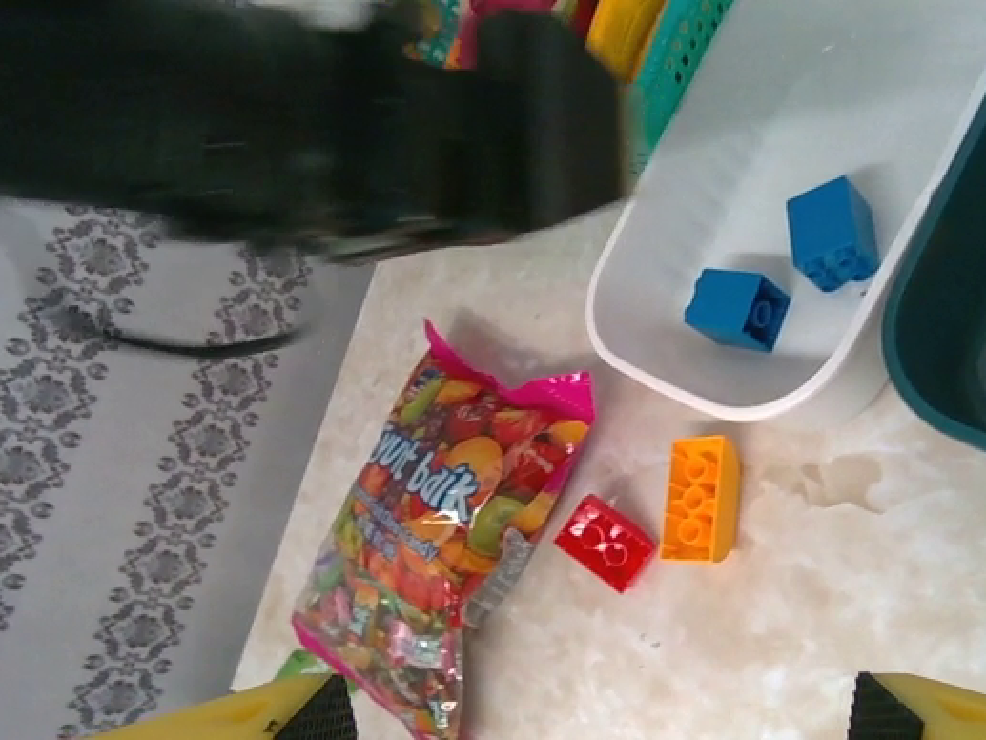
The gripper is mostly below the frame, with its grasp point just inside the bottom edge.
The distance separating the blue lego at pixel x=834, y=248 from the fingertips is 12.0 inches.
Depth-wise, along the approach, the red lego at pixel x=601, y=538 lies in front of the fingers by 10.8 inches.
